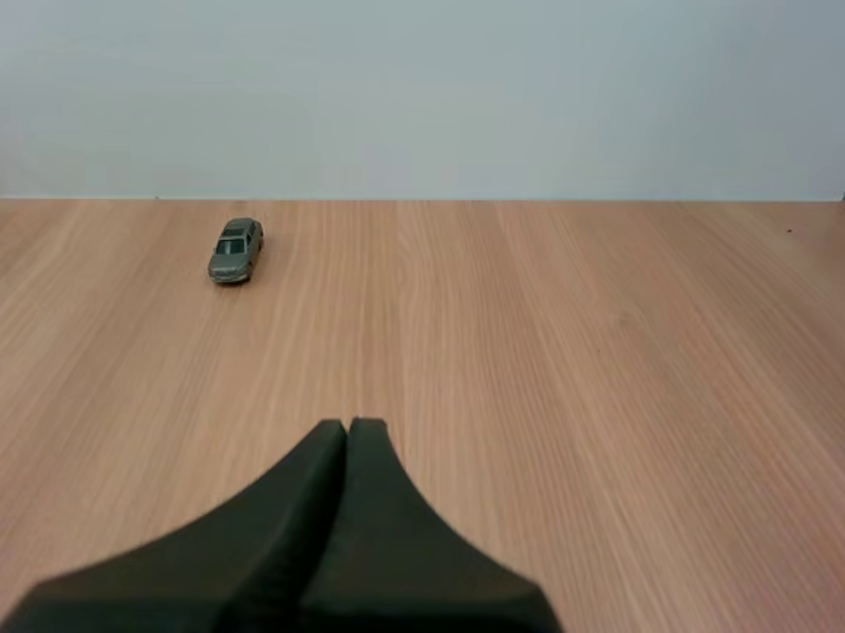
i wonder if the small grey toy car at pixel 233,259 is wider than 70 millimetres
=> No.
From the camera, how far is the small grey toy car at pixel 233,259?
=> 0.372 metres.
